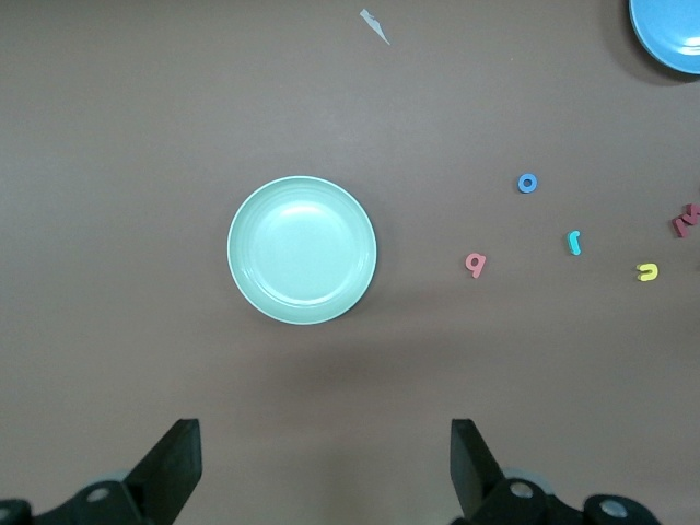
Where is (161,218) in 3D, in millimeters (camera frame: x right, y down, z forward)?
(-265, -68, 582)

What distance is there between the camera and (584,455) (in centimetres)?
62.6

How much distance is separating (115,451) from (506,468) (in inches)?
23.12

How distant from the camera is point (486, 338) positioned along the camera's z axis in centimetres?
60.1

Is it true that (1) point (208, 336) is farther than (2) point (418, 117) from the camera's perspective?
Yes

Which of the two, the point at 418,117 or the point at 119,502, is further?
the point at 418,117

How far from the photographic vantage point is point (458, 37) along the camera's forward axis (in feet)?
1.779

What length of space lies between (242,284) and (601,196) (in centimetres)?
50.0

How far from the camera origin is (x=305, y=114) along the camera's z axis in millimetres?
559

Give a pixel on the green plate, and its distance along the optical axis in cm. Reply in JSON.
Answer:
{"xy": [302, 249], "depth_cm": 58.1}

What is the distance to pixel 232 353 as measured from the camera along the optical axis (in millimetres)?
609

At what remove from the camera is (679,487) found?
0.631 m

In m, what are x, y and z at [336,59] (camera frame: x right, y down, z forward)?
(-0.022, -0.270, 0.548)

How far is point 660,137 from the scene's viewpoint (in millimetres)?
558

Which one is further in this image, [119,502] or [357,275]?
[357,275]

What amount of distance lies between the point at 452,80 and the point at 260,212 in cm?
30.6

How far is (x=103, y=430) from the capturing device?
630mm

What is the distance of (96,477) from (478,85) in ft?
2.599
